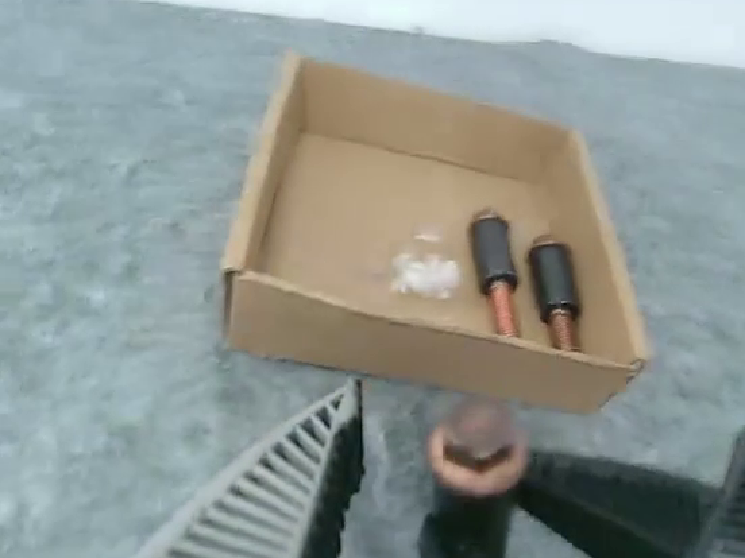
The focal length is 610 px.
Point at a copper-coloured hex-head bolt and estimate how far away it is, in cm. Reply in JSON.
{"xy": [490, 231], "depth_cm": 29.0}
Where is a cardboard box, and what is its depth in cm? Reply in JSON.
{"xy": [367, 158], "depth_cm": 33.6}
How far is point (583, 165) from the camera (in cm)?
31.6
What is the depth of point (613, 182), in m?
0.381
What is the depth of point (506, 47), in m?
0.484
